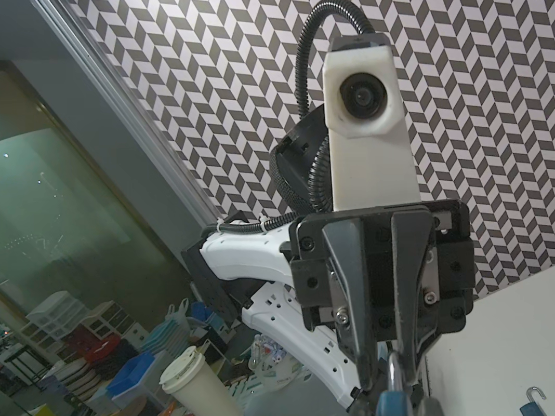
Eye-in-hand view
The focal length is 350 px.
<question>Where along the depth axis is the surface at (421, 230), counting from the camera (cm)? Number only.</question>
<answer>13.6</answer>
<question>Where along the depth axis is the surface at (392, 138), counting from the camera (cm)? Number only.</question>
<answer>16.0</answer>
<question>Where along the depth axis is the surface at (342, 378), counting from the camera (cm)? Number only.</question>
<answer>45.1</answer>
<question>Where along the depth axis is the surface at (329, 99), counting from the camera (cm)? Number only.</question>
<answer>15.8</answer>
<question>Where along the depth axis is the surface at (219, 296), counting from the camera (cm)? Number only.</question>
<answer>51.0</answer>
